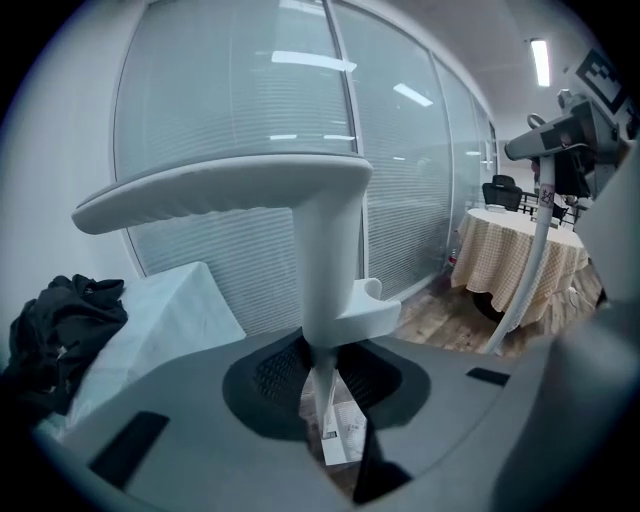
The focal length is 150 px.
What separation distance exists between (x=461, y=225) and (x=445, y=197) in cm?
29.3

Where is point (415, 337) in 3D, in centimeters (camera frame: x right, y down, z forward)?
(64.5, 57.6, 86.7)

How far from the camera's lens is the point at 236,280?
618mm

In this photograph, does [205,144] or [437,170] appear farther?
[437,170]

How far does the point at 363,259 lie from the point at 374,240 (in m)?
0.132

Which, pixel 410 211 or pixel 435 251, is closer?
pixel 410 211

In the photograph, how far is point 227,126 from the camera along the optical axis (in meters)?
0.411

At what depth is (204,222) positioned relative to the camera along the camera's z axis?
49.5 centimetres

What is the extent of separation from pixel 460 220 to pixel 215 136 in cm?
208.5

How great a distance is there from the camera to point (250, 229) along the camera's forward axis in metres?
0.580

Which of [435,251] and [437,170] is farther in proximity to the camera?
[435,251]

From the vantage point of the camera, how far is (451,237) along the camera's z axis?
1270mm

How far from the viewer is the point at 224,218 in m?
0.524

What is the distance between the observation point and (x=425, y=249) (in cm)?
114.2

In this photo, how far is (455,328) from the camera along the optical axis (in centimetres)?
82.4

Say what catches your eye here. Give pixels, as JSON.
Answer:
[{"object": "white pan", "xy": [340, 436]}, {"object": "stem", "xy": [325, 269]}]

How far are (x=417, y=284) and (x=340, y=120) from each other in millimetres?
1408

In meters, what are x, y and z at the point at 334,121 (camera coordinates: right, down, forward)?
(0.057, -0.614, 0.561)
